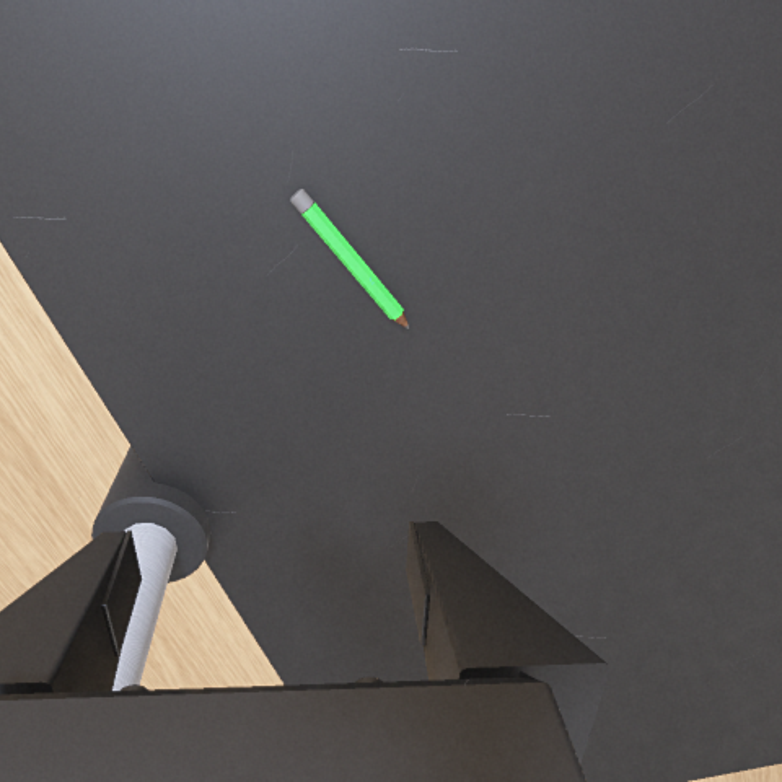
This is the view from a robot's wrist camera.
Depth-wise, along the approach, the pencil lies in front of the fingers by 0.27 metres.
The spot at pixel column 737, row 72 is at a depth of 0.35 metres.
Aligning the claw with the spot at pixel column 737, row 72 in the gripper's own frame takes 0.25 metres right and 0.08 metres up.
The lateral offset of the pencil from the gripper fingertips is 0.04 metres right.
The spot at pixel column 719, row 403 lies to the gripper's right.
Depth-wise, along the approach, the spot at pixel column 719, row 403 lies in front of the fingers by 0.27 metres.
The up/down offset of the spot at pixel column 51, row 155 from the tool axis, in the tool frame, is 0.04 metres up.
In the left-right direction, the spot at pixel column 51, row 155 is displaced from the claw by 0.14 metres left.
